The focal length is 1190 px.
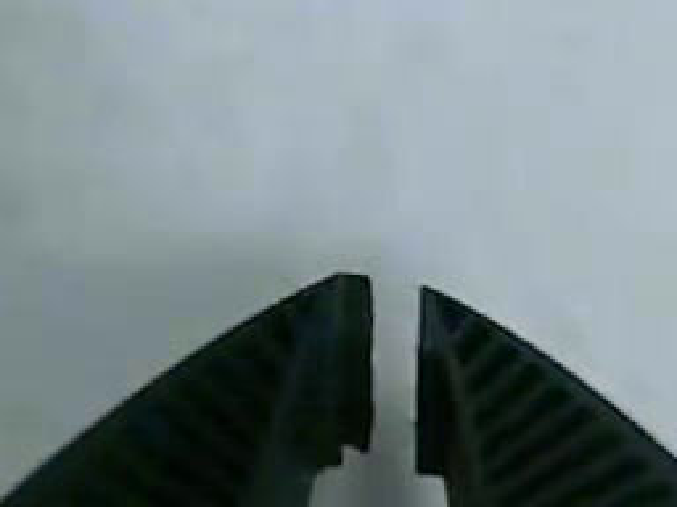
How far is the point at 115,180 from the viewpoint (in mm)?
163

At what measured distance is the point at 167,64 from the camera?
0.534 ft

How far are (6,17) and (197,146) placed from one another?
1.24 inches

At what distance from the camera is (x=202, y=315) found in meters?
0.162

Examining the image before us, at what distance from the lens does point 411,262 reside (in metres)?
0.161

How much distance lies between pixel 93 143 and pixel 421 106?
0.146 feet

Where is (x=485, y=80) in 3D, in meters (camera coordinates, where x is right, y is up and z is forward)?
(0.020, 0.024, 0.160)

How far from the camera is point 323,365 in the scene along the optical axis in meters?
0.124

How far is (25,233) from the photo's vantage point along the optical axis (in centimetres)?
16.4

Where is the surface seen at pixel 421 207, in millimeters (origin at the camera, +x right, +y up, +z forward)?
(11, 6, 161)

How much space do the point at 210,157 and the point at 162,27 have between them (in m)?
0.019

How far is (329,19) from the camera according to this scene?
0.161m

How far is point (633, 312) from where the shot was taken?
16.0 cm

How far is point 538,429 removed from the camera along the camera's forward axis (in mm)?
109

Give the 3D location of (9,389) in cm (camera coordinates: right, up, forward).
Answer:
(-4.3, -1.8, 16.5)
